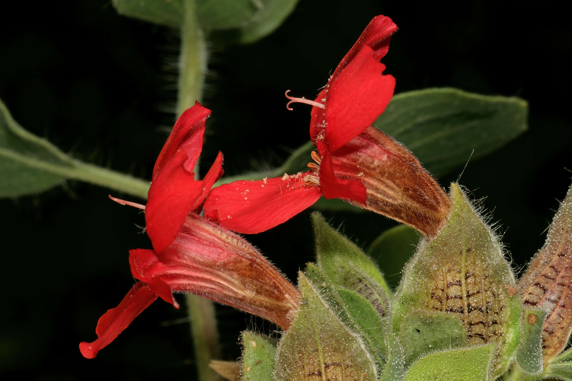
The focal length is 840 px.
Depth estimate for the notched red petal at <259, 202>, please. Tell me briefly.
10.2 cm from the camera.

need width of the brown hairy flower tube at <393, 181>
Tell me briefly.
Best guess: 0.9 cm.

Compare the brown hairy flower tube at <393, 181> with the blurred leaf at <430, 131>: which one is closer to the camera? Answer in a sentence.
It's the brown hairy flower tube.

i need the depth for the red flower at <193, 246>
Answer in a sentence.
It's roughly 10.0 cm from the lens.

